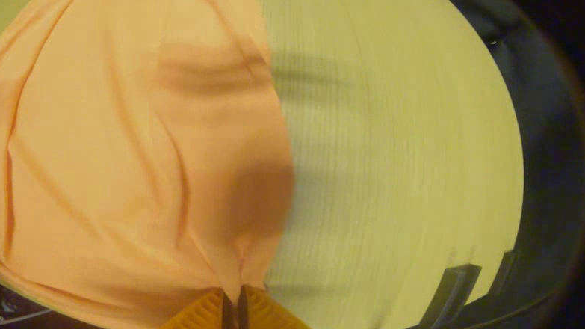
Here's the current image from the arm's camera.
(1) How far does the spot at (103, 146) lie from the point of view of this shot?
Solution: approximately 4.2 in
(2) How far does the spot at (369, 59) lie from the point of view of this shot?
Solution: approximately 6.6 in
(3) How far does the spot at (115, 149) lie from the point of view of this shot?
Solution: approximately 4.3 in
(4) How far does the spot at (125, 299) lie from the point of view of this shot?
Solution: approximately 3.8 in
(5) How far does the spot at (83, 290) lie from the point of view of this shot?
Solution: approximately 3.5 in
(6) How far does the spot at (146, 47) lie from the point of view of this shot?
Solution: approximately 4.7 in
